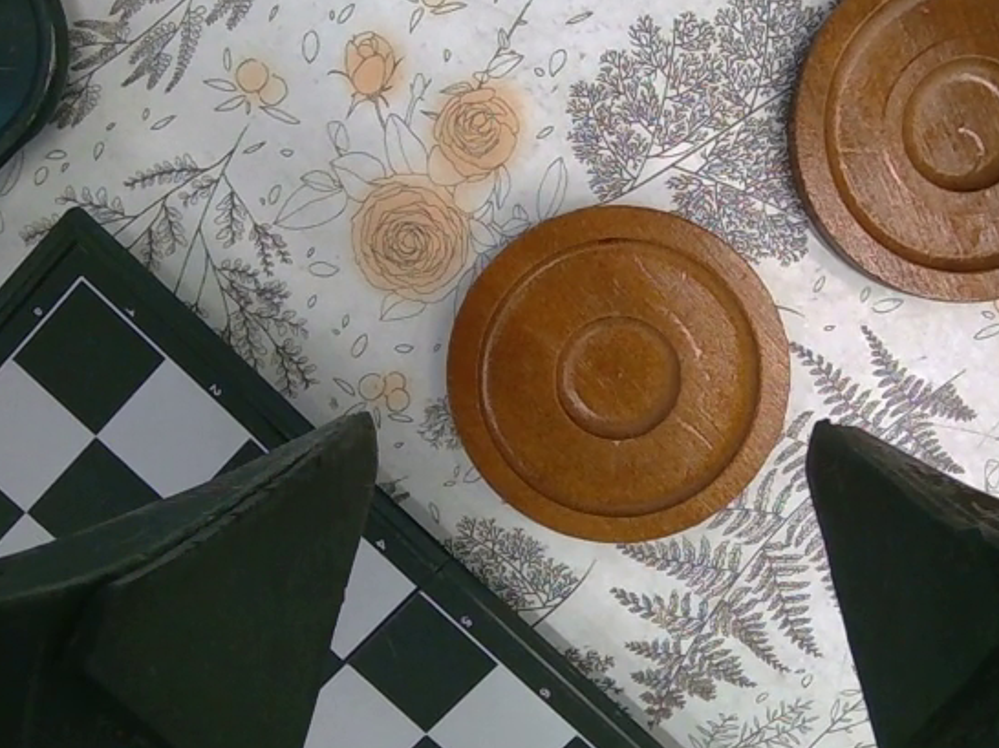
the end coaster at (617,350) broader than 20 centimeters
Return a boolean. False
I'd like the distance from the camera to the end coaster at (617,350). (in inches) Its depth is about 10.0 inches.
